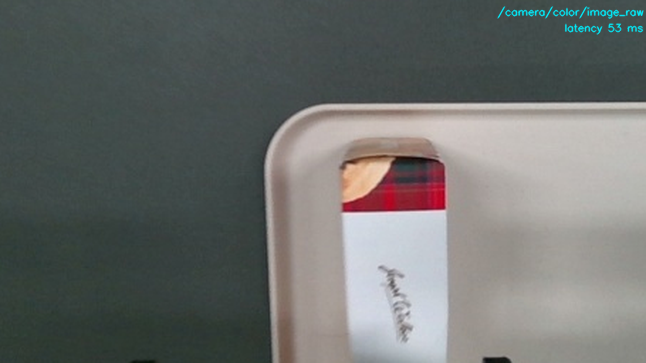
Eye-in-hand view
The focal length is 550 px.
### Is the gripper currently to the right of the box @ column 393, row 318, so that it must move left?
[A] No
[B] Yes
A

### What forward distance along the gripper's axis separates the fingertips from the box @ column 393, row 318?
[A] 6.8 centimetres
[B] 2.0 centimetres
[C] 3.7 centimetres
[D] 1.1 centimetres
C

